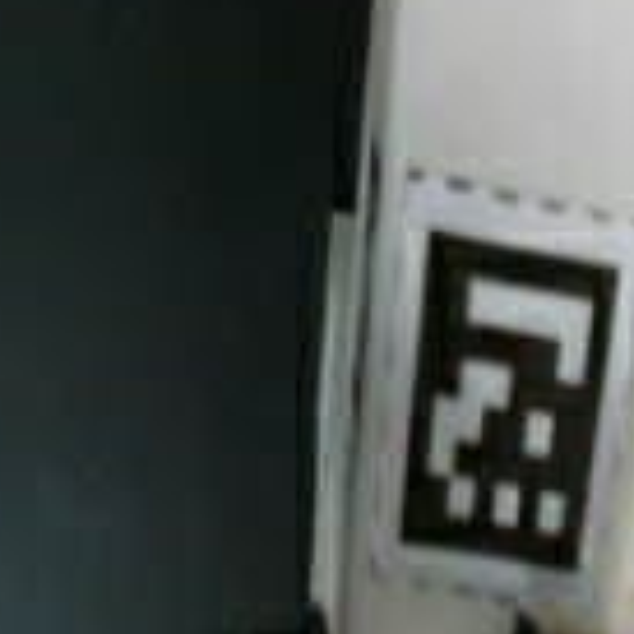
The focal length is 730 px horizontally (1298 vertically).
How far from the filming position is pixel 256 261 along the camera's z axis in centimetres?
17.7

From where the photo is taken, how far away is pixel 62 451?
186mm

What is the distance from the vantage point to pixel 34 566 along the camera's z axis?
192 mm

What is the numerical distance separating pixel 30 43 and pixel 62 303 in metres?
0.034

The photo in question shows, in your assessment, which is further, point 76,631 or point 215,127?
point 76,631

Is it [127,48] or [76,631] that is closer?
[127,48]

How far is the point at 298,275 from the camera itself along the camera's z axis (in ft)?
0.584

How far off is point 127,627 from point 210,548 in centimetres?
2.5

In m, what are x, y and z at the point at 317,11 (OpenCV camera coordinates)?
(0.000, -0.039, 0.167)

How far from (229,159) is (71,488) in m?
0.062

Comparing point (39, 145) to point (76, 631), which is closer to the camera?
point (39, 145)

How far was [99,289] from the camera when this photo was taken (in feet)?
0.587

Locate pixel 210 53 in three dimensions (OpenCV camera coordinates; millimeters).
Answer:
(-24, -34, 169)

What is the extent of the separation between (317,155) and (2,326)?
7.8 centimetres

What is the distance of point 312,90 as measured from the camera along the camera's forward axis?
0.558 feet

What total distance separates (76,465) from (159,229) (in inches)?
1.59

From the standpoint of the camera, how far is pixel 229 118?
0.562ft

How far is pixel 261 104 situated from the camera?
0.171m

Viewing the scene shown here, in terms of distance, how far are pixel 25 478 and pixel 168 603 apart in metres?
0.039

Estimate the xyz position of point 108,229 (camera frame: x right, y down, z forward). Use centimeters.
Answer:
(-4.9, -1.2, 17.6)

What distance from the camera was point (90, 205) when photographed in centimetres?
17.5
